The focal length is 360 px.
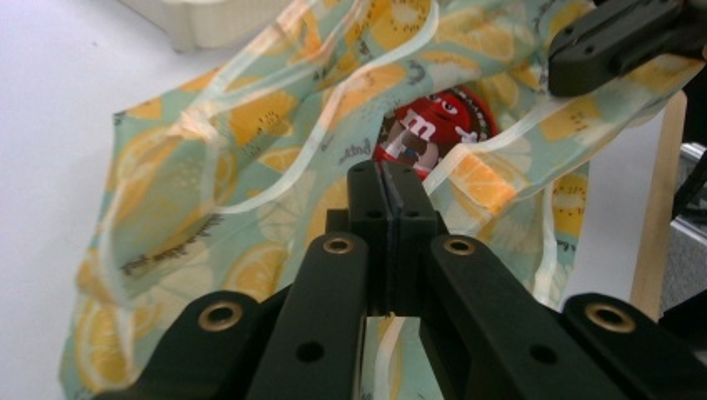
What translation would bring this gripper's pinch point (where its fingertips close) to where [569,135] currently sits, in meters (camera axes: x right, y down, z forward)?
(0.072, -0.032, 0.023)

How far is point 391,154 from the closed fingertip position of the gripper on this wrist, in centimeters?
3.7

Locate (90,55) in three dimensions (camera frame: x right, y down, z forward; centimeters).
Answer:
(-17.3, -9.5, 23.6)

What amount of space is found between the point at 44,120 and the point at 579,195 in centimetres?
30.3

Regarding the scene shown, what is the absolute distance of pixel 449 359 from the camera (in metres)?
0.070

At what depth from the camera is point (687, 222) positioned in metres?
1.079

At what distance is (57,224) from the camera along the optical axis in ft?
0.575

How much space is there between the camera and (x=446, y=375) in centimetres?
6.8

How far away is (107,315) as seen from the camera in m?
0.136

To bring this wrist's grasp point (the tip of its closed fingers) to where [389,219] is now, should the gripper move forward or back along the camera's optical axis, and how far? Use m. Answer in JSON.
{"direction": "back", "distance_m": 0.028}

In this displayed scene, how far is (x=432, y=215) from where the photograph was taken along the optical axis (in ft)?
0.279

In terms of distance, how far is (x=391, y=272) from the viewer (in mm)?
87

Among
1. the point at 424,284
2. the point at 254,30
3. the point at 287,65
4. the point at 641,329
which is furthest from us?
the point at 254,30

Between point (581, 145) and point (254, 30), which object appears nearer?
point (581, 145)

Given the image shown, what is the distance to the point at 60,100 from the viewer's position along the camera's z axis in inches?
8.39

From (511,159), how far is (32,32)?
0.998 ft

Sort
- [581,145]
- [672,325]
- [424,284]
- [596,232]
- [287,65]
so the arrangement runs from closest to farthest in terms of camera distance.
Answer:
[424,284] < [581,145] < [287,65] < [596,232] < [672,325]

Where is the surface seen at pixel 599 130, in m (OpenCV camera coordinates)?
(0.092, -0.026, 0.135)

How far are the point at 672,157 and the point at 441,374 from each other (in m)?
0.350

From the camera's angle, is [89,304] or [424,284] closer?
[424,284]

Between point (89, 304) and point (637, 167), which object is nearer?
point (89, 304)

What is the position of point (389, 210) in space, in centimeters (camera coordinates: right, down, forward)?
(0.9, 0.3, 9.0)

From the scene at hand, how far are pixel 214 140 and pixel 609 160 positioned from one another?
289 millimetres

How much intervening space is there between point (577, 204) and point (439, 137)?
0.105 metres

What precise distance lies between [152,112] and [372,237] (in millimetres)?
128

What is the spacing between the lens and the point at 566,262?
182 mm

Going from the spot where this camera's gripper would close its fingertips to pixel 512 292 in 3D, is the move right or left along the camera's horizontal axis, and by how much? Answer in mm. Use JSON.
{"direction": "right", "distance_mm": 18}
